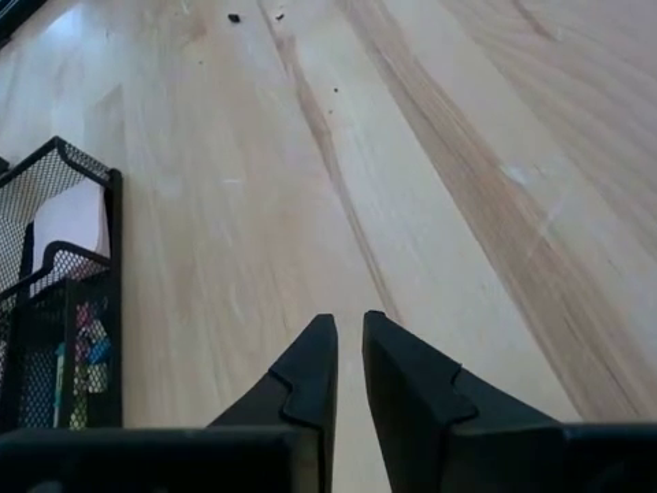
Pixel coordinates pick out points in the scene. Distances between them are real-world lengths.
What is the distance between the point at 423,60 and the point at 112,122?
26.1 cm

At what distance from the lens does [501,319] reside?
0.174 meters

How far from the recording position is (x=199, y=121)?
1.005ft

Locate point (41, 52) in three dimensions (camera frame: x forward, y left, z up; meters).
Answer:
(0.492, 0.333, 0.225)

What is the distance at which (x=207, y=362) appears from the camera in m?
0.227

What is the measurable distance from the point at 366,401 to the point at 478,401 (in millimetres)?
128

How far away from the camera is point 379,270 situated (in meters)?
0.203

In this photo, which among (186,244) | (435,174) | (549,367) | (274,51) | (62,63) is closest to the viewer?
(549,367)

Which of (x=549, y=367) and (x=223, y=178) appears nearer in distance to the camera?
(x=549, y=367)

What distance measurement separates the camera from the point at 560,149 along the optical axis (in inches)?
7.43

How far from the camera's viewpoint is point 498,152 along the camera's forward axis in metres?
0.200

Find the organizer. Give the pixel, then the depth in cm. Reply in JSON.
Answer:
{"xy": [41, 329], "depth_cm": 28.2}

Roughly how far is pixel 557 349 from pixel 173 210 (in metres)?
0.228

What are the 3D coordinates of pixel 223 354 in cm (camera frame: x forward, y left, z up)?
(22.4, 5.4, -5.5)

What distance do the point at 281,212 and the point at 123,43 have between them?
0.949 feet

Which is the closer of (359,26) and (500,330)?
(500,330)

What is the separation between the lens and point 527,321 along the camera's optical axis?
169mm

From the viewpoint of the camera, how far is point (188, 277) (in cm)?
25.5
